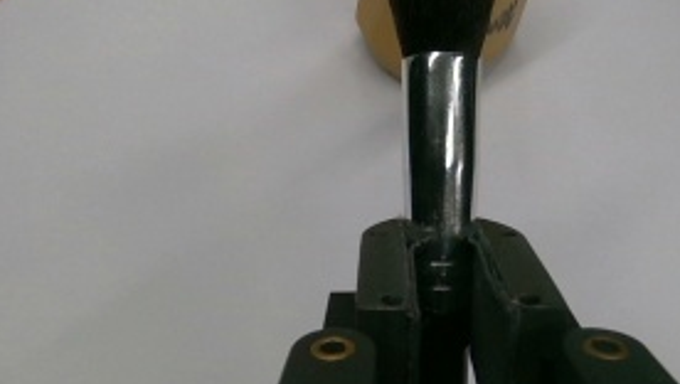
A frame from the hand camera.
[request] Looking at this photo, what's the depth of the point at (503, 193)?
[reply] 24.0 cm
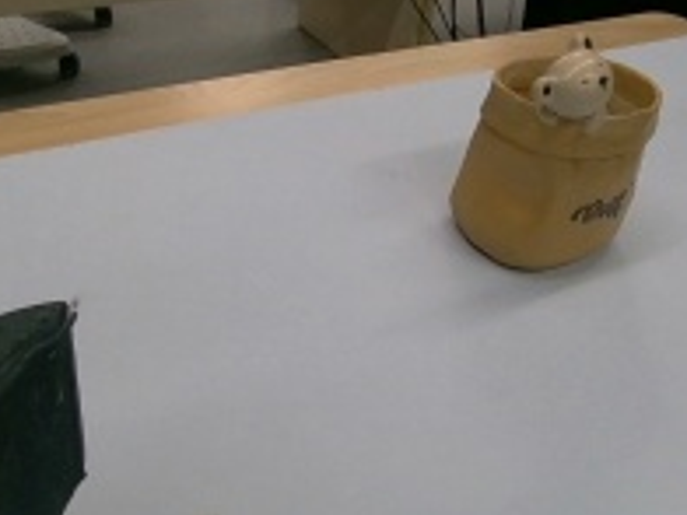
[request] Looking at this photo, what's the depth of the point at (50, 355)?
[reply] 8.6 cm
